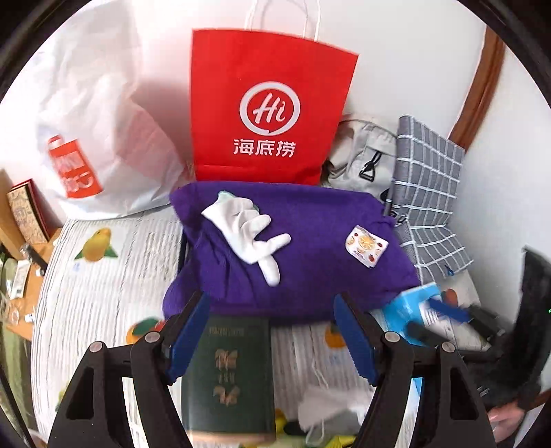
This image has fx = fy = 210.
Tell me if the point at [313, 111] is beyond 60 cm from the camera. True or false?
False.
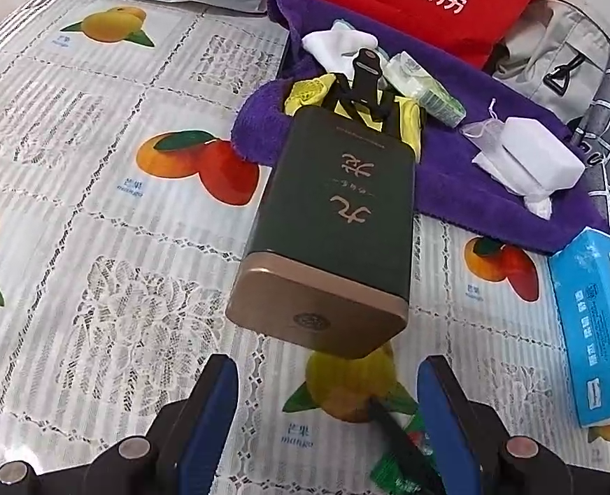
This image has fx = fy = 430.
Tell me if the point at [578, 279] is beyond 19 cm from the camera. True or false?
True.
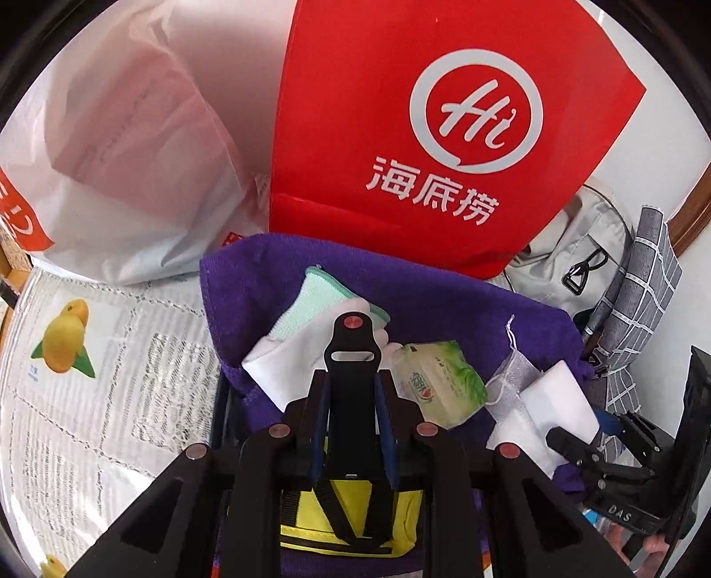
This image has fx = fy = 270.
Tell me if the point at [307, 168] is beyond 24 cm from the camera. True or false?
False.
